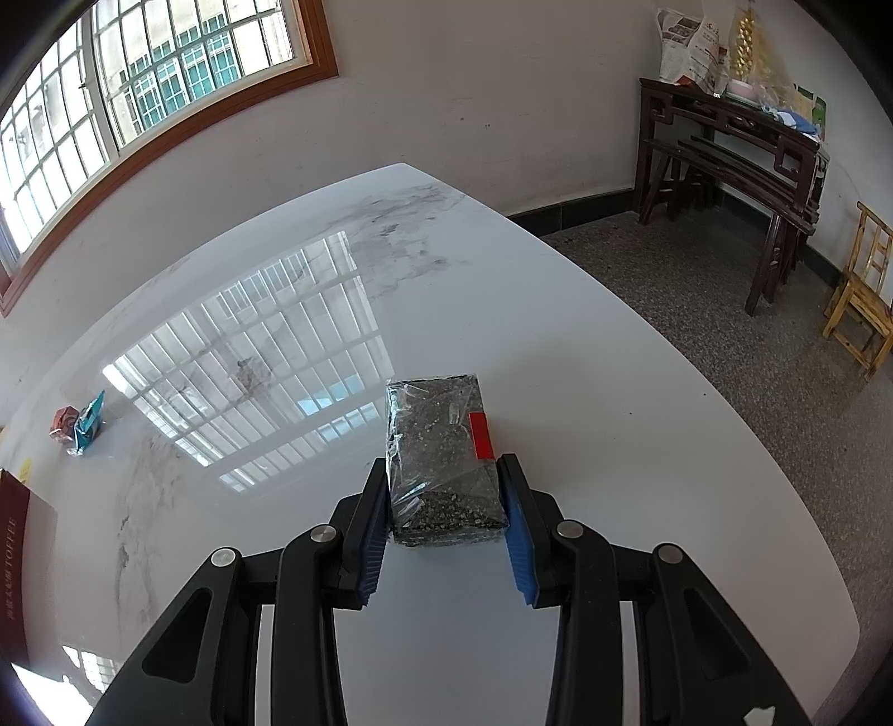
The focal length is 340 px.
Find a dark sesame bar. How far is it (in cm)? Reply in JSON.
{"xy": [441, 455], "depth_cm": 10.8}
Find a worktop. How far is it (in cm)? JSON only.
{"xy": [614, 447], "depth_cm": 12.7}
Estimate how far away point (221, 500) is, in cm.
13.4
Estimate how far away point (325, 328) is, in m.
0.205
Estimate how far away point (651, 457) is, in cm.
12.0
